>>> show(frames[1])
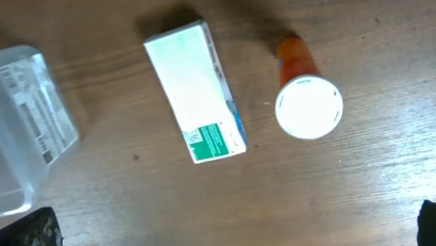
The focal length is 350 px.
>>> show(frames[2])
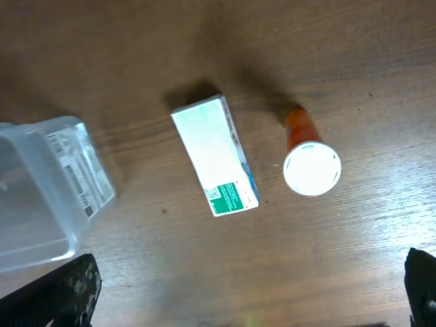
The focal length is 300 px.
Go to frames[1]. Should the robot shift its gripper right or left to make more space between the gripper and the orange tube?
left
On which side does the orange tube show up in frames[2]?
right
